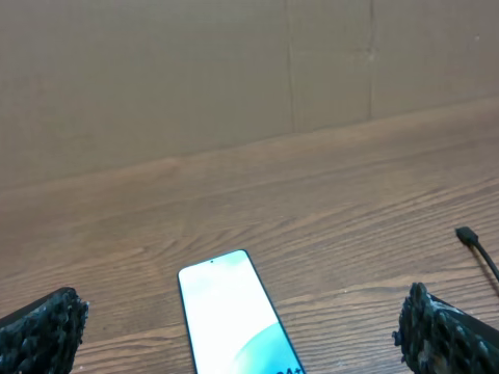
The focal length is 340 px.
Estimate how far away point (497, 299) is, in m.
0.27
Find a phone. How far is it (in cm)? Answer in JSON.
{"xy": [230, 318], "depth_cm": 28.6}
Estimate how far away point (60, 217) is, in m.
0.50
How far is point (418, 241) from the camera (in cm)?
34.3
